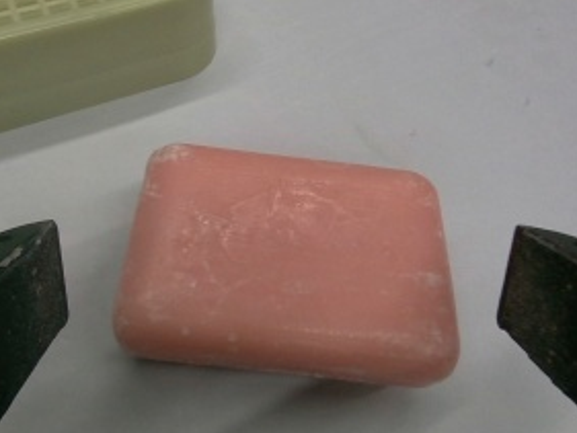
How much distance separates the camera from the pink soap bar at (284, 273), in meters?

0.098 m

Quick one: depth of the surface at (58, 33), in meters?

0.121 m

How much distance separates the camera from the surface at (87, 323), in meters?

0.113 m

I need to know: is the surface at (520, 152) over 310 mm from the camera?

Nope

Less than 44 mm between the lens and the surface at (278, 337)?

Nope

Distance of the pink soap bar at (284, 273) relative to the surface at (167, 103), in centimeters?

8.7 cm

